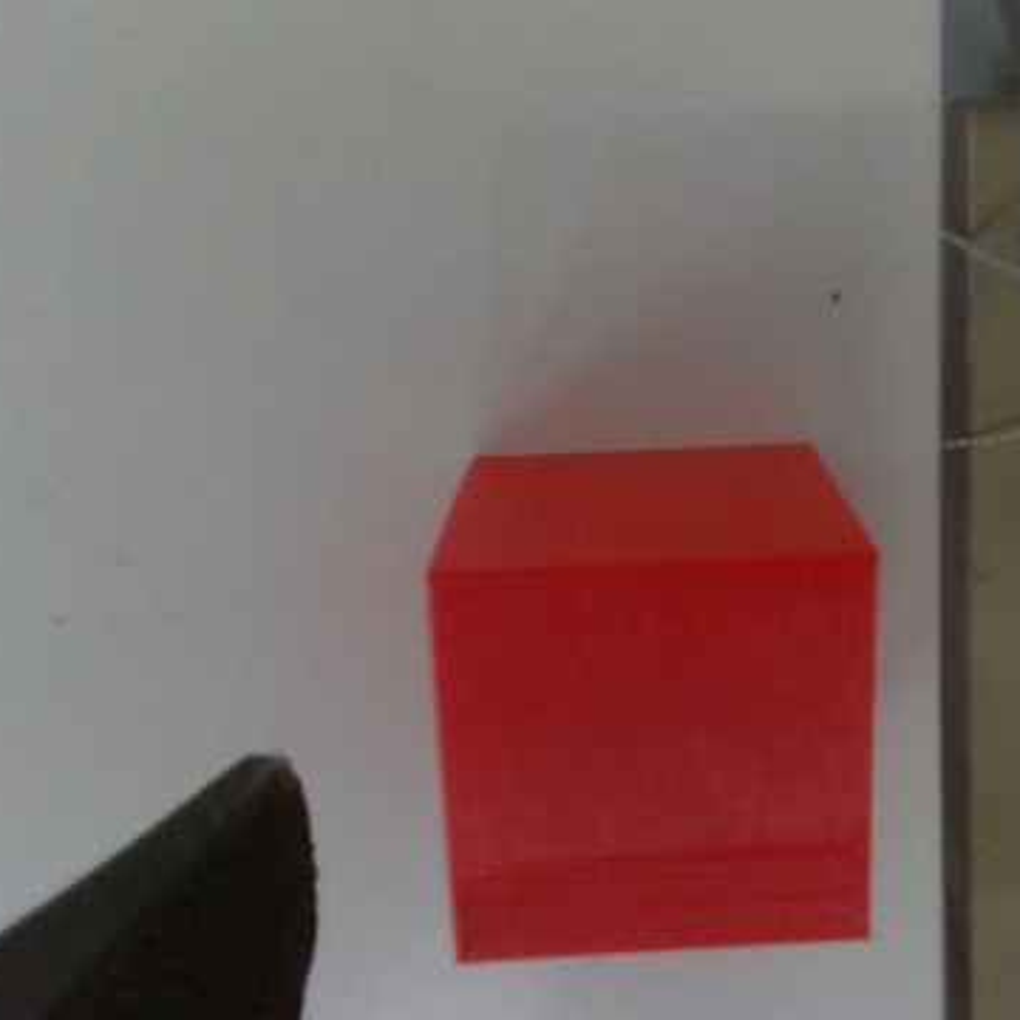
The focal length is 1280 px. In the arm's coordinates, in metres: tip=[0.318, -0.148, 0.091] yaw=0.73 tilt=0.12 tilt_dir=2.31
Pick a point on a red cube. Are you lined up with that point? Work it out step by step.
Red cube: pixel (653, 695)
Where the gripper would land: (697, 732)
Gap right in the picture: about -0.005 m
Gap up in the picture: about 0.005 m
Picture right, in the arm's axes = (cos(yaw), sin(yaw)) = (cos(0.73), sin(0.73)) = (0.745, 0.667)
Picture up, in the arm's axes = (-sin(yaw), cos(yaw)) = (-0.667, 0.745)
Move = gap right * picture right + gap up * picture up = -0.005 * (0.745, 0.667) + 0.005 * (-0.667, 0.745) = (-0.007, 0.000) m
New position = tip + move = (0.318, -0.148) + (-0.007, 0.000) = (0.311, -0.148) m
Distance to move = sqrt((-0.007)^2 + 0.000^2) = 0.007 m
Lined up (within 0.02 m)? 0.007 < 0.02, so yes
